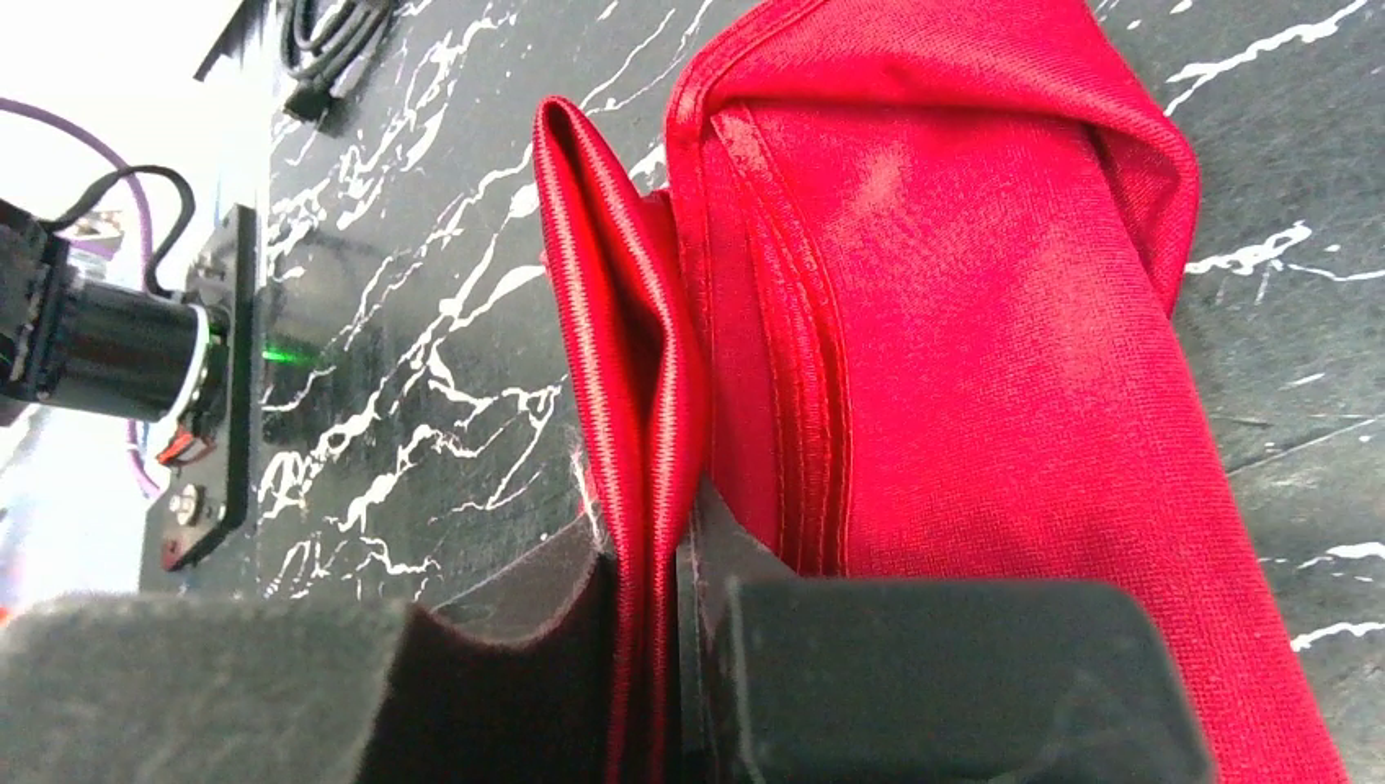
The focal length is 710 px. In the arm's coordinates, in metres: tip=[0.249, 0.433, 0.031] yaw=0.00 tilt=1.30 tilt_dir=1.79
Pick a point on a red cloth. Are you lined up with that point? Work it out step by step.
Red cloth: pixel (868, 330)
Going straight down, the gripper lands at: (694, 493)
Offset right in the picture ~ 0.048 m
Offset up in the picture ~ 0.023 m
Picture right, in the arm's axes = (cos(yaw), sin(yaw)) = (cos(0.00), sin(0.00)) = (1.000, 0.000)
Picture up, in the arm's axes = (-sin(yaw), cos(yaw)) = (0.000, 1.000)
Move = offset right * picture right + offset up * picture up = 0.048 * (1.000, 0.000) + 0.023 * (0.000, 1.000) = (0.048, 0.023) m
Goal = tip + move = (0.249, 0.433) + (0.048, 0.023) = (0.297, 0.456) m
Distance to move = sqrt(0.048**2 + 0.023**2) = 0.053 m
Lined up (within 0.02 m)? 0.053 >= 0.02, so no
